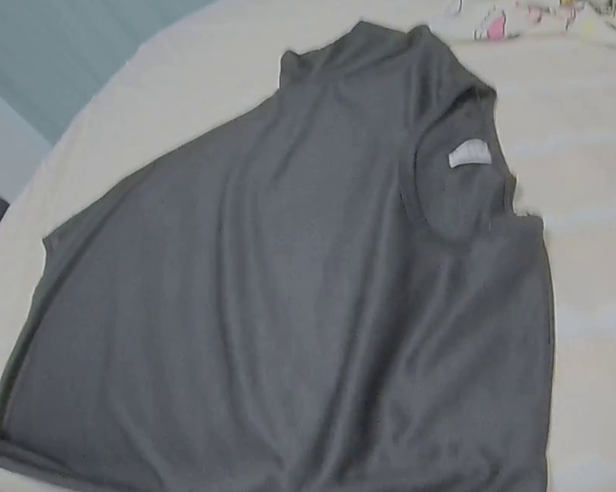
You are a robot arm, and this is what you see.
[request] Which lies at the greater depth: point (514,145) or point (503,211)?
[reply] Probably point (514,145).
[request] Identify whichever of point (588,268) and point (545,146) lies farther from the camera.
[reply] Looks like point (545,146).
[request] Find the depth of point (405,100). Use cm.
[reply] Its depth is about 35.7 cm.
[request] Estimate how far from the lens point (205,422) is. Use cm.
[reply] Close to 25.1 cm.
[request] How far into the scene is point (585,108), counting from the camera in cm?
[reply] Looks like 27.1 cm.
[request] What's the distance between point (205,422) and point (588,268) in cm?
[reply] Around 25.9 cm.
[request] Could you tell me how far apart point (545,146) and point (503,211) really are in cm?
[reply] Approximately 7.6 cm.
